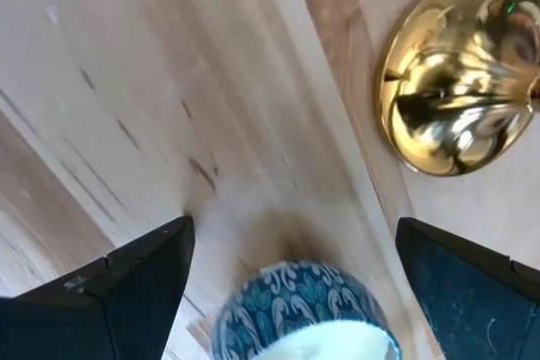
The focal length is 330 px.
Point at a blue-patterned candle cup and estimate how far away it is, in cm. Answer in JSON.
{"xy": [305, 303], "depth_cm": 9.7}
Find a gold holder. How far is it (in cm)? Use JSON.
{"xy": [466, 81], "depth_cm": 9.9}
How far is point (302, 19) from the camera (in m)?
0.09
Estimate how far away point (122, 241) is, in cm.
10.5
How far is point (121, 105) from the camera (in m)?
0.09
